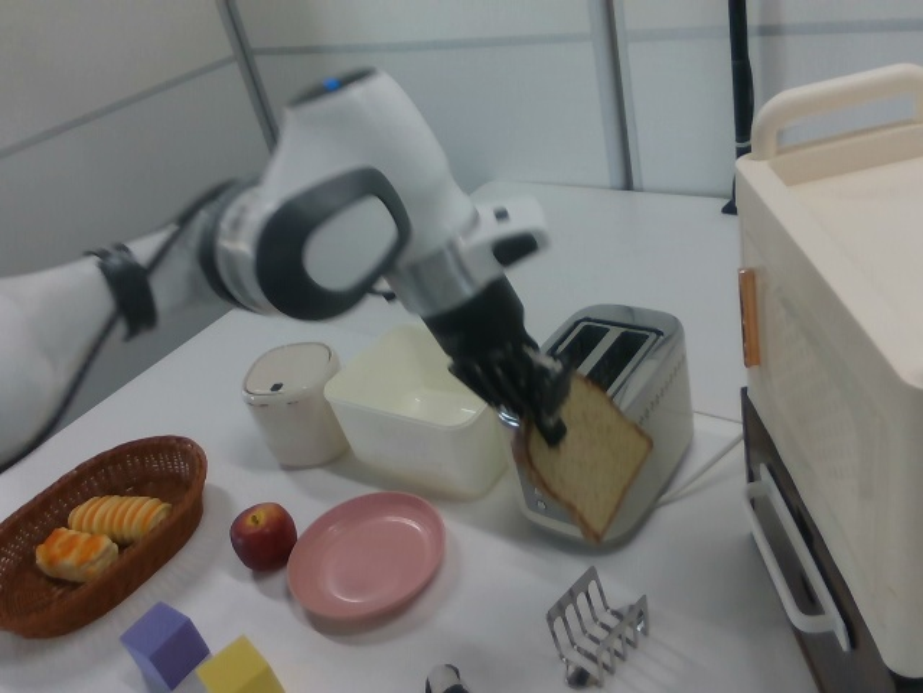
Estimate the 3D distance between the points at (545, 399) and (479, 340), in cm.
8.0
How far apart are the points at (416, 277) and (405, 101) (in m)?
0.123
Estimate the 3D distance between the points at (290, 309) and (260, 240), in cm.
4.9
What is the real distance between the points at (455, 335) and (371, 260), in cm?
12.3
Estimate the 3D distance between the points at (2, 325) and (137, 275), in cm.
14.8
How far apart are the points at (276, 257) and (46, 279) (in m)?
0.149
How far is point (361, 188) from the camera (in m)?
0.567
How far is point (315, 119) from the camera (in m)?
0.571
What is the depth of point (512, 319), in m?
0.682
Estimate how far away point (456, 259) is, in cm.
63.3
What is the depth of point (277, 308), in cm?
57.0
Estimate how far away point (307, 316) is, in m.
0.575
